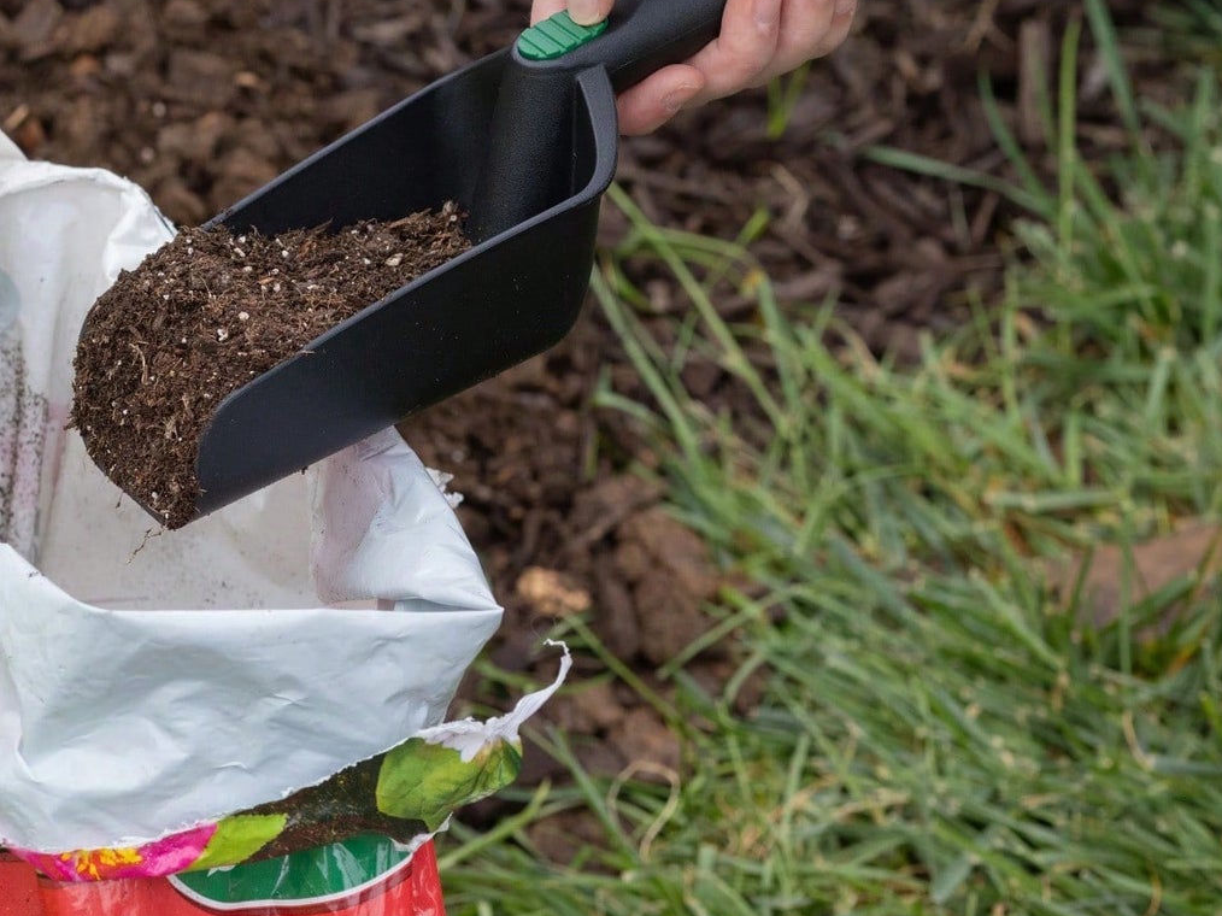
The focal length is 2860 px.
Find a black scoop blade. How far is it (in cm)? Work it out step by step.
Position in the image: (424, 310)
Edge pixels: (201, 512), (601, 72)
Apparent size = √((601 − 201)² + (512 − 72)²) = 595 px
True size ≈ 18.0 cm
Distance from the camera = focal length × true size ÷ apparent size = 2860 × 18.0 ÷ 595 = 86.5 cm
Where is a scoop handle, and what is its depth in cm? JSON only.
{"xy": [697, 5], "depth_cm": 93.1}
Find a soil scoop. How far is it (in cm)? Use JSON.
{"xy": [527, 170], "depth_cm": 90.1}
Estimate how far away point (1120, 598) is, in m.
1.158
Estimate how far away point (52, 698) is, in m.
0.783
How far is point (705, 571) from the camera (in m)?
1.197
